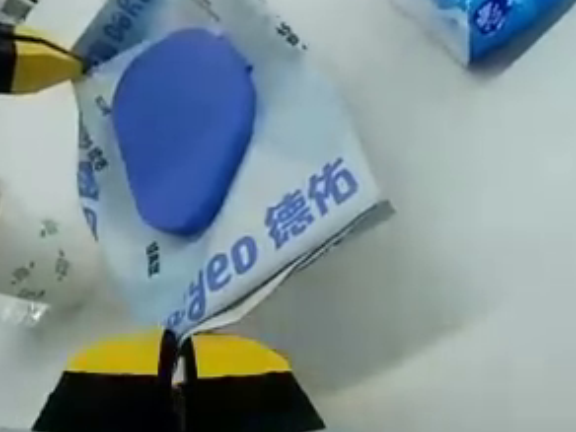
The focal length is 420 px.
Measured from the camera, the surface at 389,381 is 14 centimetres away.
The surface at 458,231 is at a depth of 15 centimetres.
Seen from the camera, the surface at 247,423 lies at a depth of 8 centimetres.
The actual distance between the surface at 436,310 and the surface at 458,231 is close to 3 centimetres.
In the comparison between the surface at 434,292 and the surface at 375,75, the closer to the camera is the surface at 434,292.
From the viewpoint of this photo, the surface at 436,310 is 14 centimetres away.
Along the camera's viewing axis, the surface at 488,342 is 13 centimetres out.
